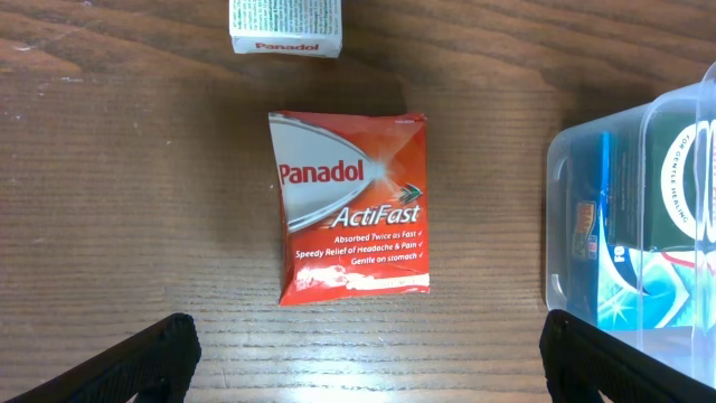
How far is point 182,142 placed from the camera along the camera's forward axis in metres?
0.18

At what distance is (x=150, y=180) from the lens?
17.4 centimetres

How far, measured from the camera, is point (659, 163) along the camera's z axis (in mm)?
155

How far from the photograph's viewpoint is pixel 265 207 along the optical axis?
0.601ft

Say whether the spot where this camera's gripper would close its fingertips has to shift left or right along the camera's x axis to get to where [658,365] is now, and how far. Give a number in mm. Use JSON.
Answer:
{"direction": "right", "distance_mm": 54}

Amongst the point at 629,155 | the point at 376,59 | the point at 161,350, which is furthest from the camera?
the point at 376,59

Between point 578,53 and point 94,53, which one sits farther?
point 578,53

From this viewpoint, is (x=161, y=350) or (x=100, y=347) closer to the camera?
(x=161, y=350)

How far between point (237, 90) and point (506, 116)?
0.474 ft

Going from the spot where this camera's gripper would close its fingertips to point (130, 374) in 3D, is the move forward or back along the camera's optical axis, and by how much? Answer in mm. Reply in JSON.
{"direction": "back", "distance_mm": 25}

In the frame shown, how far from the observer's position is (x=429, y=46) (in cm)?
19.5

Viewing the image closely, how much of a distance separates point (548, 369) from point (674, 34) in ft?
0.79

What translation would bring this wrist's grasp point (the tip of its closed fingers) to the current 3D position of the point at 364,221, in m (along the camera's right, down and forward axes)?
(0.002, -0.026, 0.060)

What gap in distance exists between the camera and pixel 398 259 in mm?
159

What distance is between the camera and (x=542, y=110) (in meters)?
0.21

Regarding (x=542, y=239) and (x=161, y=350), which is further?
(x=542, y=239)

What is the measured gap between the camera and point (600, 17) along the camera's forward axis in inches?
8.31

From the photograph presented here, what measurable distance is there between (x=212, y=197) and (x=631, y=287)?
0.22 metres

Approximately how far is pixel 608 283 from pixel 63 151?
10.69 inches

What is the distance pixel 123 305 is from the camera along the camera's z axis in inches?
6.83

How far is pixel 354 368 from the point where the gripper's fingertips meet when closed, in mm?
111

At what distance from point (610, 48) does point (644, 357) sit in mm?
211

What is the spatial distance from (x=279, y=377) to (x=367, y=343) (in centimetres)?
4.9

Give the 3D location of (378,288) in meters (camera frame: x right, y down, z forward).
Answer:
(0.008, 0.038, 0.160)

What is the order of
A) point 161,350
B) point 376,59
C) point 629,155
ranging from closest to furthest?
point 161,350 → point 629,155 → point 376,59

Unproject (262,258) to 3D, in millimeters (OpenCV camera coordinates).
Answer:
(-50, 28, 183)

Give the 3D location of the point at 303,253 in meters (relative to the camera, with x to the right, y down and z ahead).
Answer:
(-0.023, 0.021, 0.150)
